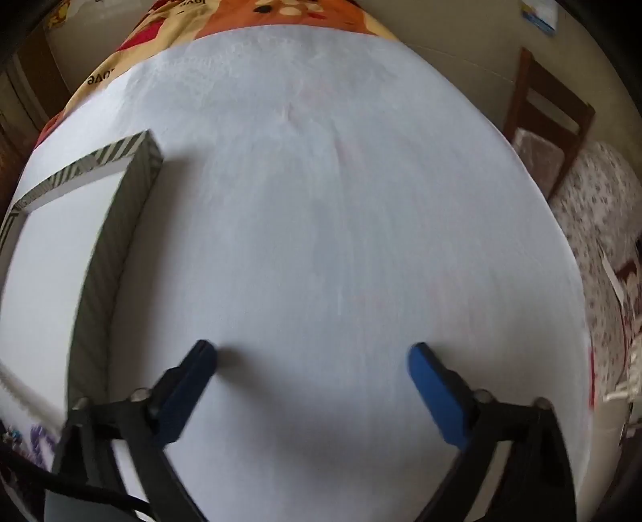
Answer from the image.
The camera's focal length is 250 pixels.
Using depth, how far is the spot at pixel 197,148 from the spot at pixel 268,369? -> 7.2 inches.
Compute the norm of the vector from the spot at pixel 210,294 to the spot at pixel 390,143. -> 6.7 inches.
Out of the spot at pixel 268,369 and the spot at pixel 390,143, which is closer in? -> The spot at pixel 268,369.
